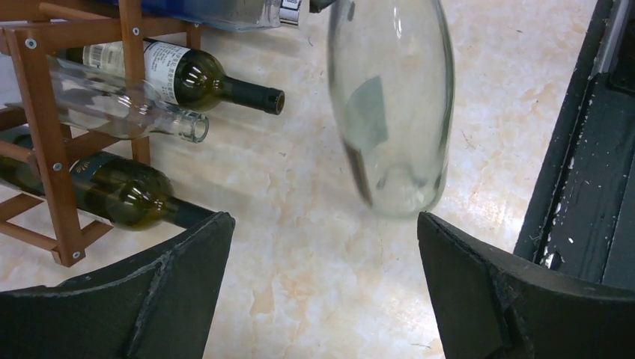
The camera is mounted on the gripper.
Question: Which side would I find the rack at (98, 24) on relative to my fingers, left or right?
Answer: Left.

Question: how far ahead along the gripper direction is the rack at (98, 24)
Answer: ~22.1 cm.

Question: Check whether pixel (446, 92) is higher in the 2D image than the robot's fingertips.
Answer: Yes.

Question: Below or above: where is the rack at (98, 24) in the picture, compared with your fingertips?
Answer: Above.

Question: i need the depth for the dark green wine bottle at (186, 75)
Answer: ~36.8 cm.

